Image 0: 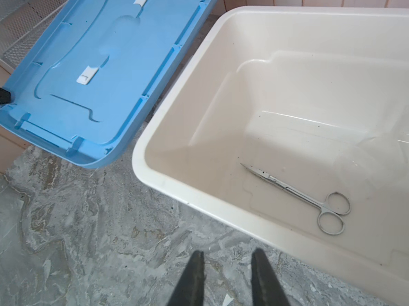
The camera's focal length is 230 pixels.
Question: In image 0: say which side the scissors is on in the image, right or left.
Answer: Right.

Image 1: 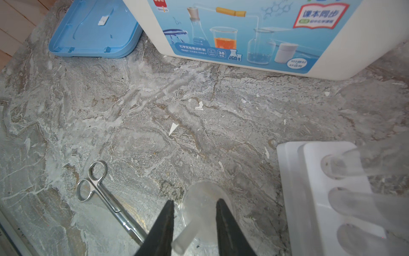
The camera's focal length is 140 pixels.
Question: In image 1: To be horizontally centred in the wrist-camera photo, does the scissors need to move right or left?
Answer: Right.

